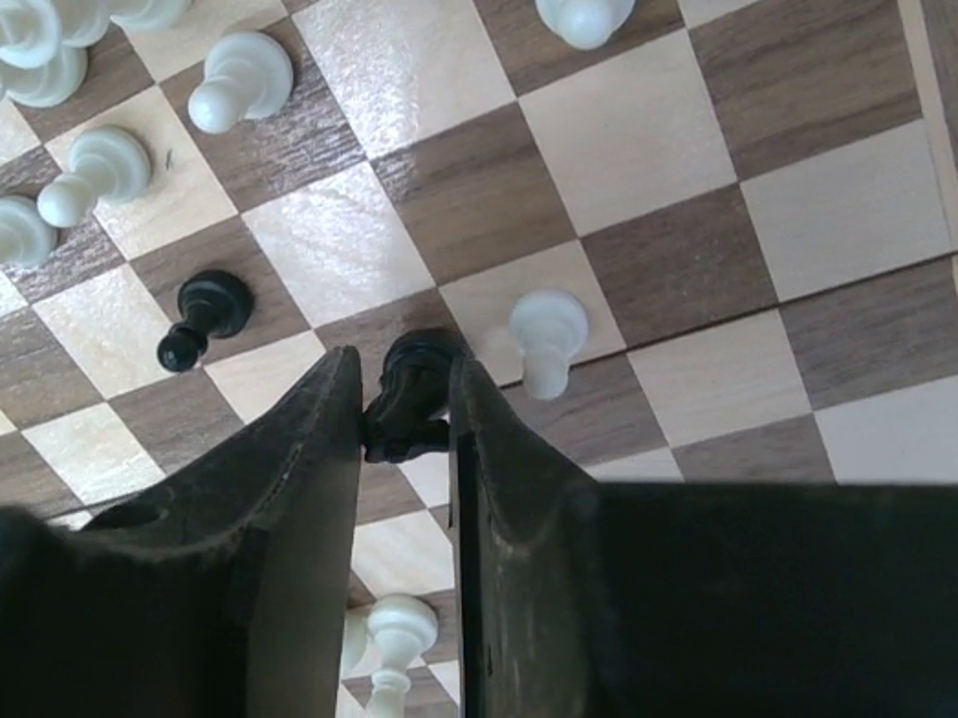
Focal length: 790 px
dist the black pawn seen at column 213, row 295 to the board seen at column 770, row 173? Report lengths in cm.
11.2 cm
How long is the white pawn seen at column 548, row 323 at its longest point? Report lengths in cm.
2.0 cm
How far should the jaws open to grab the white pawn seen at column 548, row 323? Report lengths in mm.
14 mm
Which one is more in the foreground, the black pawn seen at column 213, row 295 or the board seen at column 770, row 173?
the board
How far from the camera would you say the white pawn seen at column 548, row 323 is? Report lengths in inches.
6.1 in
